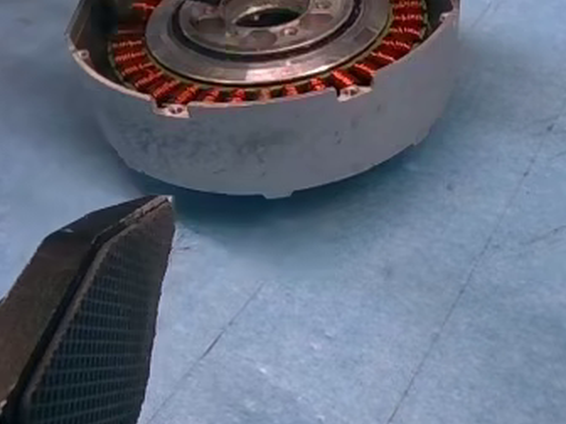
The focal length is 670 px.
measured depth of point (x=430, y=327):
0.14 metres
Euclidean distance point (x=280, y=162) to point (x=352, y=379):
0.05 metres
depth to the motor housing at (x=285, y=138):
0.14 metres
